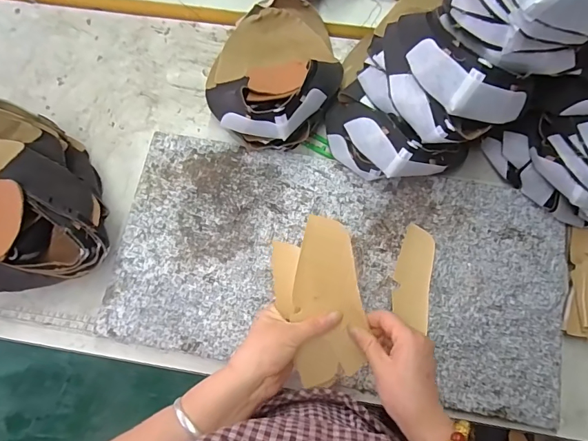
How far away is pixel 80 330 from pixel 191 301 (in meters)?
0.166

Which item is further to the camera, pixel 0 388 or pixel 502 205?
pixel 0 388

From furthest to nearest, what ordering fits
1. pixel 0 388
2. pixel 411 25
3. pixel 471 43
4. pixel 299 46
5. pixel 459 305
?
1. pixel 0 388
2. pixel 299 46
3. pixel 459 305
4. pixel 411 25
5. pixel 471 43

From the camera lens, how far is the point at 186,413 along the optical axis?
0.359 metres

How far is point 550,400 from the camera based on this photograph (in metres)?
0.475

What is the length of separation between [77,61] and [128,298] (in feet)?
1.328

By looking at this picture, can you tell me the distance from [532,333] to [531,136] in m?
0.250

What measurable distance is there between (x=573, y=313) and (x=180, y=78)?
654mm

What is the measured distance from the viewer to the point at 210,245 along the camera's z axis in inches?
21.88

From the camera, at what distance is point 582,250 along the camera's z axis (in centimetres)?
51.2

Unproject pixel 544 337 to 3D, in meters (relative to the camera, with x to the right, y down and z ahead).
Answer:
(0.318, 0.149, 0.495)

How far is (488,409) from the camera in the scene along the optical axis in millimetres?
480

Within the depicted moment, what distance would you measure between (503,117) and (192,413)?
16.85 inches

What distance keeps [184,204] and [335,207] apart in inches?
8.46

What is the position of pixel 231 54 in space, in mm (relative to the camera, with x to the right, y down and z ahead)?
(-88, -237, 571)

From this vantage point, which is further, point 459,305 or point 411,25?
point 459,305

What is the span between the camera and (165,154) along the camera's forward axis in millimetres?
592

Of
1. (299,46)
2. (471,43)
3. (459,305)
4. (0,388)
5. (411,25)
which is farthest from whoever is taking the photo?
(0,388)

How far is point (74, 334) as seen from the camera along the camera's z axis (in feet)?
1.842

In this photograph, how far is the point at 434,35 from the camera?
398 millimetres

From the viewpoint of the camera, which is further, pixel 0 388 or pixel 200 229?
pixel 0 388

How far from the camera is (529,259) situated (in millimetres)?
522

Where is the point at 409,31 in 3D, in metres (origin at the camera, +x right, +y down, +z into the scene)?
(0.126, -0.207, 0.434)
